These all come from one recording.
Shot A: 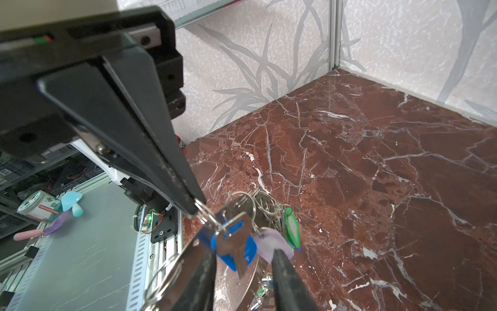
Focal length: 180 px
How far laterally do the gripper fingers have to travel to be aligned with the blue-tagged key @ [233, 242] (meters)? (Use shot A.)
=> For the blue-tagged key @ [233, 242]: 0.004 metres to the left.
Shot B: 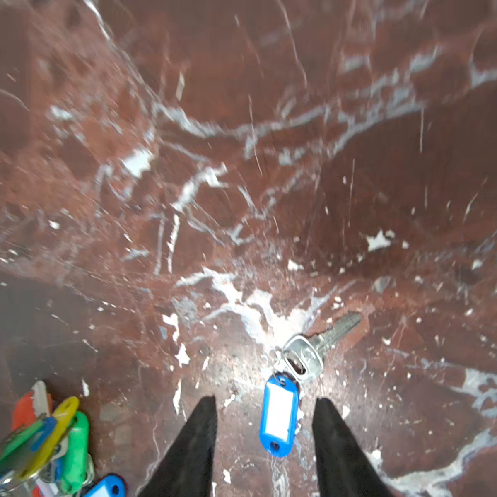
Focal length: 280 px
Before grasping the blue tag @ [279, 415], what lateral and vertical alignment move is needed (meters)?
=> Adjust 0.013 metres to the right and 0.080 metres down.
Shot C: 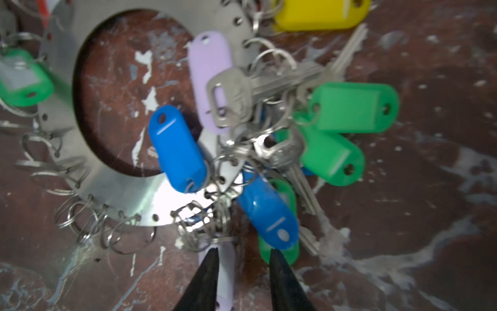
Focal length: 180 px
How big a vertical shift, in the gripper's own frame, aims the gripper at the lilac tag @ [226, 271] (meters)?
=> Target offset 0.013 metres down.
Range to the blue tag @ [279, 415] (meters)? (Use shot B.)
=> Close to 0.178 metres.
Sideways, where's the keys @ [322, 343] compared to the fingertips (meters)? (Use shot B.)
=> About 0.039 metres to the right.
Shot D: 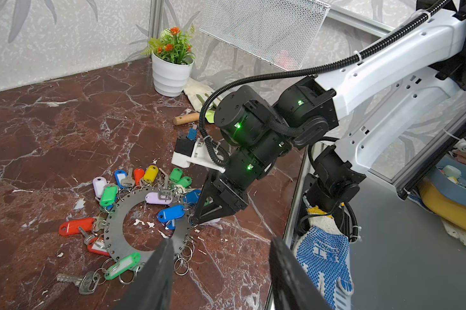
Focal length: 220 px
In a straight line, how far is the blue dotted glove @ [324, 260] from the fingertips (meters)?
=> The gap is 0.409 metres.
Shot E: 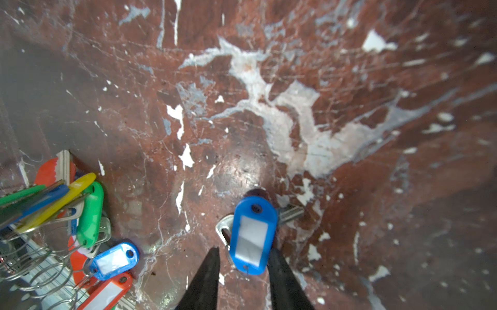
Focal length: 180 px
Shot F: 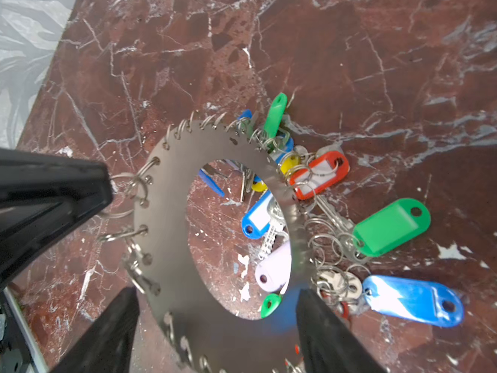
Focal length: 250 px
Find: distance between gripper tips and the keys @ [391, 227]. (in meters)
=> It measures 0.137 metres.
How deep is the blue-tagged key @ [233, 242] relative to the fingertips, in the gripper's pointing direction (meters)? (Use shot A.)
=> The blue-tagged key @ [233, 242]: 0.010 metres.
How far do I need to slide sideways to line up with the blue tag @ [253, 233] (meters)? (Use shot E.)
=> 0.006 metres to the right.
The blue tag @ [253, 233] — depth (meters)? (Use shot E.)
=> Looks like 0.084 metres.
